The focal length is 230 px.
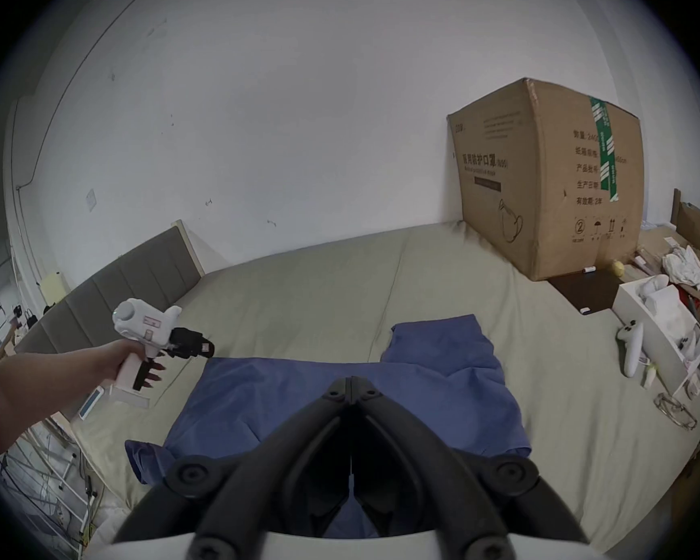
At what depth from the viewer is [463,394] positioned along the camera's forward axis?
11.28 inches

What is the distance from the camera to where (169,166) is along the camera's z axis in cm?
95.9

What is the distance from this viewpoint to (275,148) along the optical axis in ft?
3.025

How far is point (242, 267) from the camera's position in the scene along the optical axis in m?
1.118

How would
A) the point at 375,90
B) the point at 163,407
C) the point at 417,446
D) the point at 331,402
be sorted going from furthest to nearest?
the point at 375,90
the point at 163,407
the point at 331,402
the point at 417,446

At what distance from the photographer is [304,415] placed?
7.4 cm

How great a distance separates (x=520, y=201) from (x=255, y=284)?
3.083 feet

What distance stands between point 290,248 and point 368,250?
0.481m

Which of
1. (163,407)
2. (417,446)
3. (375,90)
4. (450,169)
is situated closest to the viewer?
(417,446)

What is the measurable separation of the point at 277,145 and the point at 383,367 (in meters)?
1.026

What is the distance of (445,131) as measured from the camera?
82.0 centimetres

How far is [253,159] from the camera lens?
952 mm

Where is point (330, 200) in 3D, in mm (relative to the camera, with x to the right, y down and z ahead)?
(-93, -371, 1030)

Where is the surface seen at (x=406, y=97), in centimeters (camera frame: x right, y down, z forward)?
(24.5, -78.8, 76.4)

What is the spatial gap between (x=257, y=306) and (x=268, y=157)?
717mm

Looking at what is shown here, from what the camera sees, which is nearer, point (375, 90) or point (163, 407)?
point (163, 407)

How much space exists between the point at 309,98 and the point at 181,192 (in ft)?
2.912

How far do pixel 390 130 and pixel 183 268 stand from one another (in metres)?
1.299

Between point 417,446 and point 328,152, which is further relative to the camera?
point 328,152

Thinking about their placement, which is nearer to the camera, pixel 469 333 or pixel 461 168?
pixel 469 333

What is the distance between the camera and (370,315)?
1.703 ft

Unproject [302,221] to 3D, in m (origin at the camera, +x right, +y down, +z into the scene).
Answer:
(-0.232, -0.288, 1.090)

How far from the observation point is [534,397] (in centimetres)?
24.0
